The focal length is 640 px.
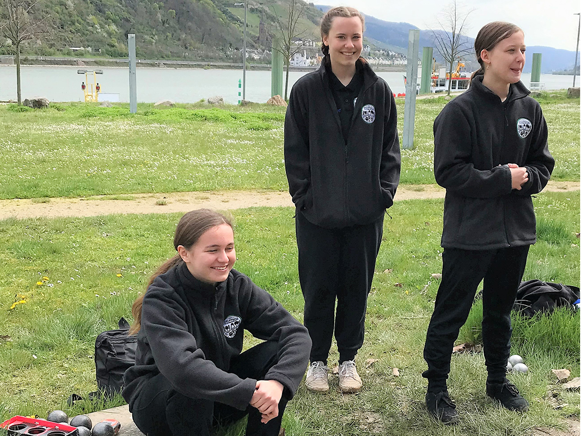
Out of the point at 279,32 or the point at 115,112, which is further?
the point at 279,32

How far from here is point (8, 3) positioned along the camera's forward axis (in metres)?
39.4

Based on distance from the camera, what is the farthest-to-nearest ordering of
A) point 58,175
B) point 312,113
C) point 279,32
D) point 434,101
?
point 279,32
point 434,101
point 58,175
point 312,113

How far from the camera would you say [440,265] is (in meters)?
6.23

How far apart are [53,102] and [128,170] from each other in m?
20.8

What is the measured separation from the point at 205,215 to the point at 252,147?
13.7 metres

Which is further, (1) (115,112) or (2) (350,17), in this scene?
(1) (115,112)

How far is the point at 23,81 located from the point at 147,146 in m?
47.5

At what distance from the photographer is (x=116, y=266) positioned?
632cm

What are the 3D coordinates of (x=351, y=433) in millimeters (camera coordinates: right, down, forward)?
(294, 1035, 3079)

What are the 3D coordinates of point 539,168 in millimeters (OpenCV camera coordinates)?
(1196, -237, 3073)

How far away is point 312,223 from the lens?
3319mm

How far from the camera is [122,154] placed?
14414 mm

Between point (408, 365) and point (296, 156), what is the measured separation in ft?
4.97

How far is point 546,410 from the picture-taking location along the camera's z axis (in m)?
3.17

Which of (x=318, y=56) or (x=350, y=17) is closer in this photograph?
(x=350, y=17)

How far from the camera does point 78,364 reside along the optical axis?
395 cm

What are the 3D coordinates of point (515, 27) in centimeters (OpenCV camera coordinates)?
(104, -88, 294)

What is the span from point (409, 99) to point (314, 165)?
12127 mm

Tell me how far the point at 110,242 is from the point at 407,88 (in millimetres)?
9898

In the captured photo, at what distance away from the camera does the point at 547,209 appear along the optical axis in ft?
29.8

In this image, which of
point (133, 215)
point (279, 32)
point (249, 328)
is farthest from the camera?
point (279, 32)

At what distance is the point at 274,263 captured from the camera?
6.39 meters
